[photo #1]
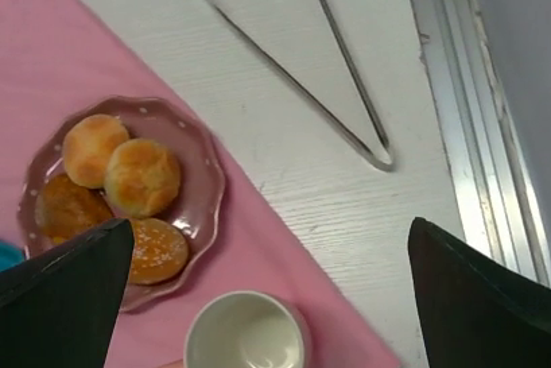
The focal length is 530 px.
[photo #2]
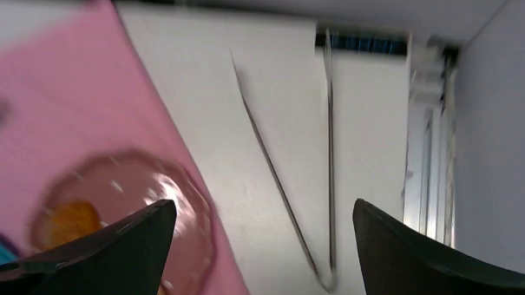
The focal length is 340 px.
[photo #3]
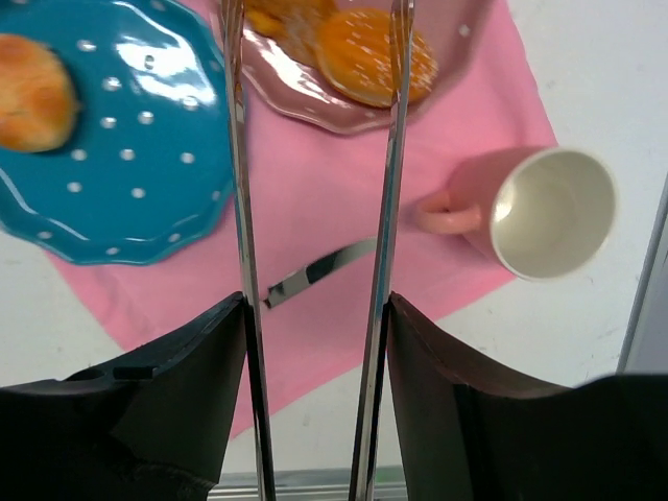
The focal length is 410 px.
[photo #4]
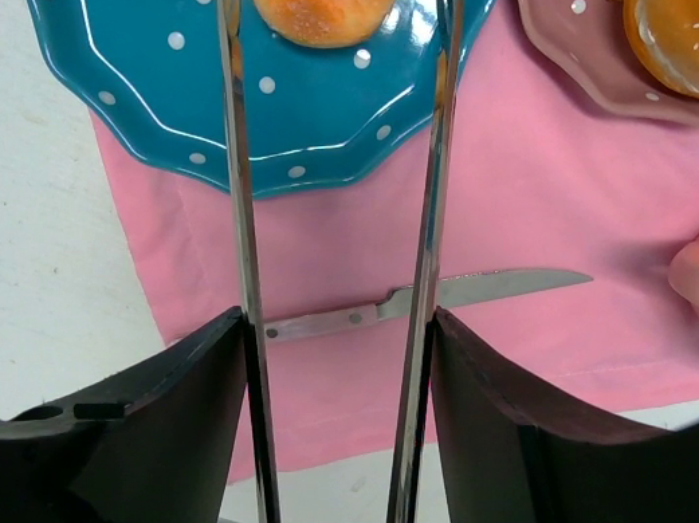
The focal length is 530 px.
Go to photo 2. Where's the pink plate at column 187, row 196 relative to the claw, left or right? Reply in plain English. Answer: Relative to my fingers, the pink plate at column 187, row 196 is on my left.
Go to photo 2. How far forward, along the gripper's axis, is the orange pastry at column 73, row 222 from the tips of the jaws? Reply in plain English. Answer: For the fingertips to be even with the orange pastry at column 73, row 222, the arm must advance 0.088 meters.
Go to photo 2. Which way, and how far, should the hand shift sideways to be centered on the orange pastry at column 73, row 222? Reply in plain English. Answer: Measured sideways from the fingers, the position of the orange pastry at column 73, row 222 is 0.197 meters to the left.
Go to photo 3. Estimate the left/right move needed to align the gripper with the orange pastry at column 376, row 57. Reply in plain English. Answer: The left/right displacement of the orange pastry at column 376, row 57 relative to the tool tip is 0.031 meters to the right.
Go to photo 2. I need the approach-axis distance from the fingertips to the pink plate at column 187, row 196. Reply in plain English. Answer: The gripper's remaining advance to be level with the pink plate at column 187, row 196 is 0.122 meters.
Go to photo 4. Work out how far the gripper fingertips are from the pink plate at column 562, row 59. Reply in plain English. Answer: Distance from the claw tips to the pink plate at column 562, row 59 is estimated at 0.163 meters.
